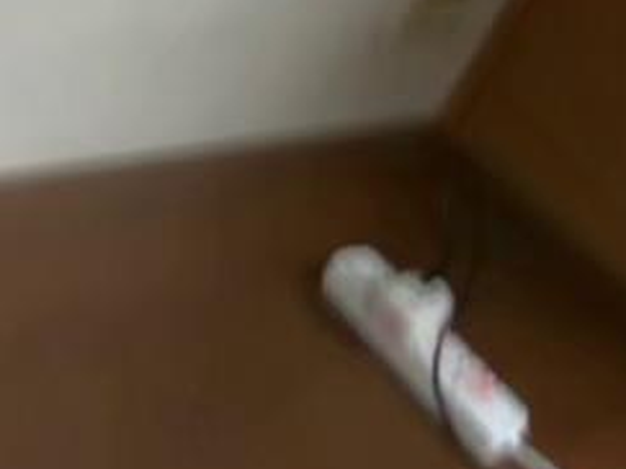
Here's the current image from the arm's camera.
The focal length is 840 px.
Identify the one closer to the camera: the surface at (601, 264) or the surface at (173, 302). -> surface at (173, 302)
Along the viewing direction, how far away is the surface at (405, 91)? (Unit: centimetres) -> 105.5
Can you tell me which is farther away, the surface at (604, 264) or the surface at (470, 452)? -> surface at (604, 264)
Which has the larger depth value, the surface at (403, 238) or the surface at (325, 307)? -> surface at (403, 238)
